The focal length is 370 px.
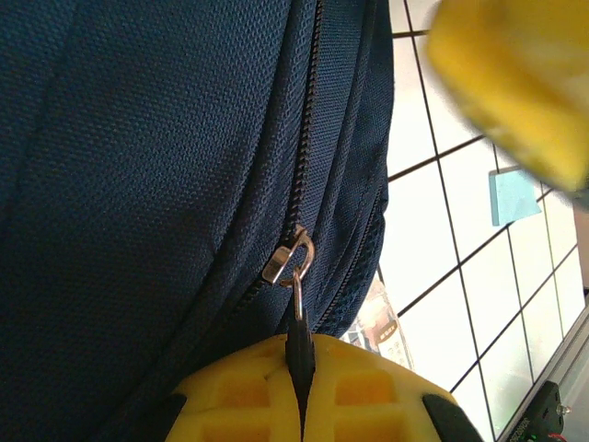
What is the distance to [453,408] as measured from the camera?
60mm

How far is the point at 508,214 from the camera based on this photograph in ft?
1.232

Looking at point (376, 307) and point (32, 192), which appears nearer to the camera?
point (32, 192)

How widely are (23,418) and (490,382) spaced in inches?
16.17

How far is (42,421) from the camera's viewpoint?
6.1 cm

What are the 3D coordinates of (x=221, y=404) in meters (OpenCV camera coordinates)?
(-0.013, 0.032, 0.065)

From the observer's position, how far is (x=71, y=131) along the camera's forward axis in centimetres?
5.7

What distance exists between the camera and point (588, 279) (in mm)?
523

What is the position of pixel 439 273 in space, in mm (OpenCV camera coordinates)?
(125, 43, 308)

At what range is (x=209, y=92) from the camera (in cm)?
6.8

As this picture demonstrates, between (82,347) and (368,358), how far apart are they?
55 mm

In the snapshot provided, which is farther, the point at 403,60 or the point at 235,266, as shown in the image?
the point at 403,60

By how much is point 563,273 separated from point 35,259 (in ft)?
1.918

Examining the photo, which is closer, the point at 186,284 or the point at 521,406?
the point at 186,284

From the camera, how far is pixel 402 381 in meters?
0.068

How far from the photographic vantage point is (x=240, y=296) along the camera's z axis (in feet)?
0.266

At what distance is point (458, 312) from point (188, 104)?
1.073ft

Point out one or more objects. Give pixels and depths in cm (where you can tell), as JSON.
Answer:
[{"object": "small light blue square", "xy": [513, 194], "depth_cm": 37.9}, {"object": "metal slider", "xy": [284, 261]}]
